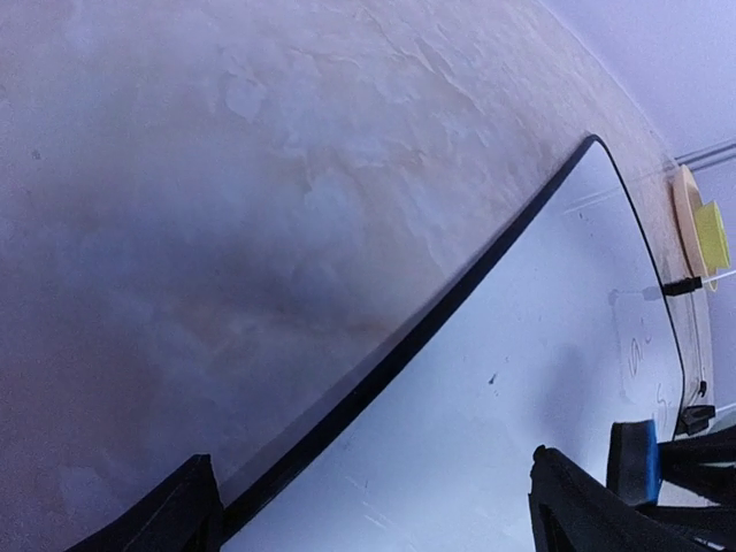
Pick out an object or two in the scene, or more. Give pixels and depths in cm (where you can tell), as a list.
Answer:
- tan plate (689,207)
- yellow-green bowl (712,236): 45.1 cm

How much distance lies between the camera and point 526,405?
0.176 m

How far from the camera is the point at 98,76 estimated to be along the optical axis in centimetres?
9.6

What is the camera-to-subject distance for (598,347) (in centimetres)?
23.0

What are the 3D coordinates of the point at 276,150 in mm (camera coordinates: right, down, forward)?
(-31, -42, 128)

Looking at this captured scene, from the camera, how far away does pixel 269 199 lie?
0.124m

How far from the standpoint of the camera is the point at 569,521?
0.072 m

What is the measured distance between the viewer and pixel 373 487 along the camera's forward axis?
0.124 metres

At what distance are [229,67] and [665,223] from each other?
1.654ft

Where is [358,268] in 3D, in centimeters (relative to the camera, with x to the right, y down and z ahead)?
(-0.4, -0.3, 13.8)

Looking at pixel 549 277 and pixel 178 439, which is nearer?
pixel 178 439

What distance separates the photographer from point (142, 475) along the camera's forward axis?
86 millimetres

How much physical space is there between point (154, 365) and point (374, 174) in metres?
0.101

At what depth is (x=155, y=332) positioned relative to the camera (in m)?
0.097

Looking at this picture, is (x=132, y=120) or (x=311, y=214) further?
(x=311, y=214)

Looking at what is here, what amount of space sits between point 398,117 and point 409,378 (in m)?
0.106

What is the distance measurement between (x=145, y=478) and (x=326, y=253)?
0.289ft

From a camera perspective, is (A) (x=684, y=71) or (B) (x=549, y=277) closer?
(B) (x=549, y=277)
